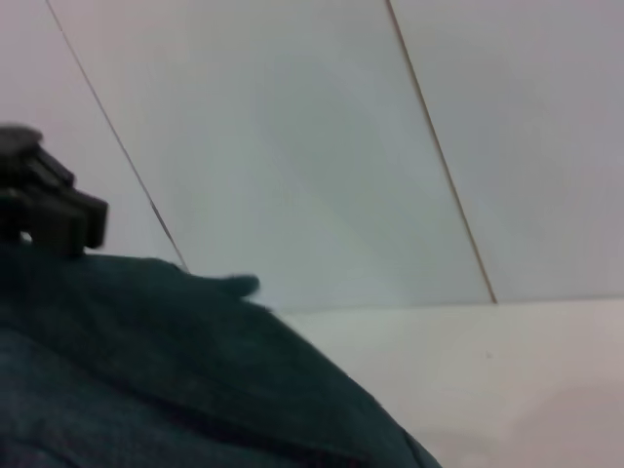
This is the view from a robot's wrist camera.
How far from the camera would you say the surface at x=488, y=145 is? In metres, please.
The surface at x=488, y=145 sits about 0.386 m away.
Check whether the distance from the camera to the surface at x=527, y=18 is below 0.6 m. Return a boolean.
true
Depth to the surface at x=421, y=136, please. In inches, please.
It's 16.2 in away.
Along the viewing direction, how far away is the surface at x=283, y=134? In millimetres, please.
About 481 mm from the camera.
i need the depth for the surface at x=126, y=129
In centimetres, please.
Looks like 60.5 cm.
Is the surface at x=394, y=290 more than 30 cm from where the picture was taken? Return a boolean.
true
